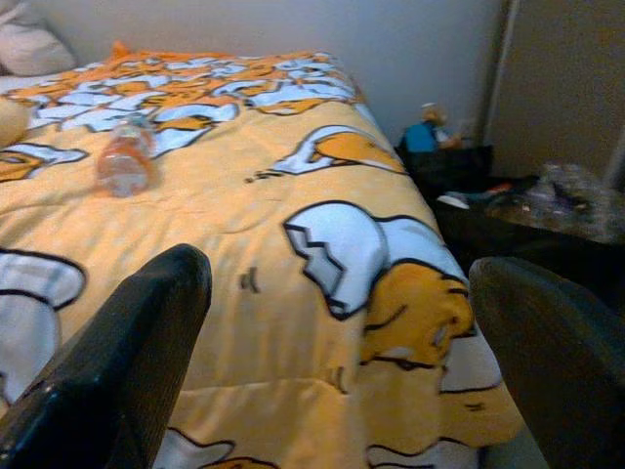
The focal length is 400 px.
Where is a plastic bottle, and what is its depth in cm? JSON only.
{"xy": [124, 171], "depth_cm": 43.5}
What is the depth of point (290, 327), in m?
0.371
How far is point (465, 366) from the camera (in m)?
0.424
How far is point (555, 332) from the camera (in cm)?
7.1
